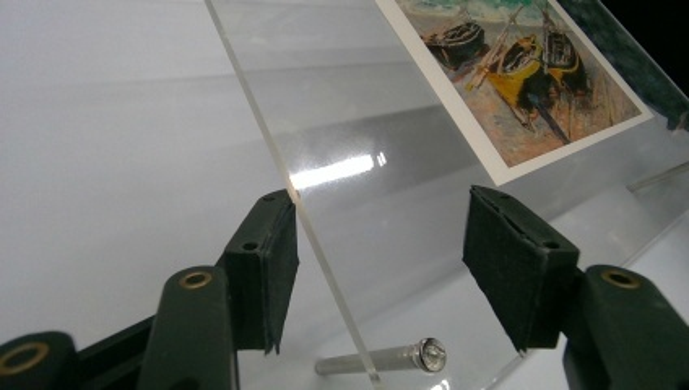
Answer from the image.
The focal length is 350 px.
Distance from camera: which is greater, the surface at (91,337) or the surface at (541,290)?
The surface at (91,337) is further.
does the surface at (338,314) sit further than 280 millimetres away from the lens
no
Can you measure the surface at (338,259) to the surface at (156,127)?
About 125 millimetres.
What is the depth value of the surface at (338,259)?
Looks like 167 millimetres.
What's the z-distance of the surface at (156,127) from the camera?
195 millimetres, roughly.
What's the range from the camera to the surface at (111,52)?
224 millimetres.
